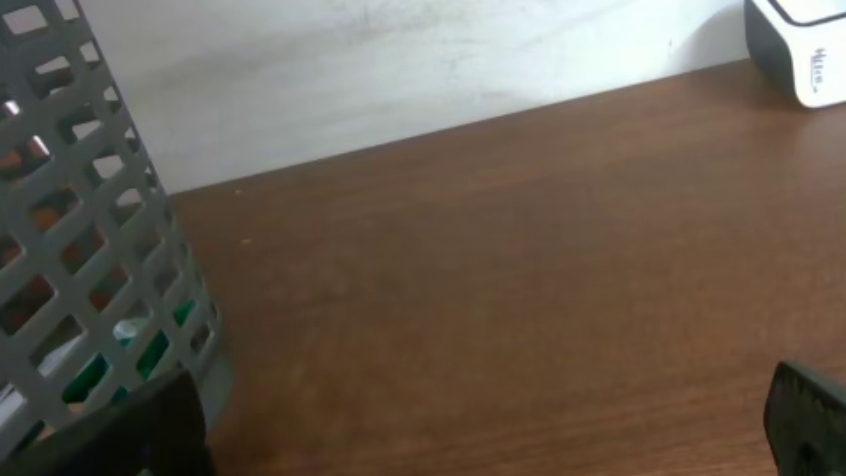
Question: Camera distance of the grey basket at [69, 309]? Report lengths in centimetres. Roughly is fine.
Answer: 24 cm

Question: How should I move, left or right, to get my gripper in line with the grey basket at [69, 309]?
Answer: Left

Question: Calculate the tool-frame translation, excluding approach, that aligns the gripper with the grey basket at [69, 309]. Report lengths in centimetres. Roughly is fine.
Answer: Left: 18 cm, down: 8 cm

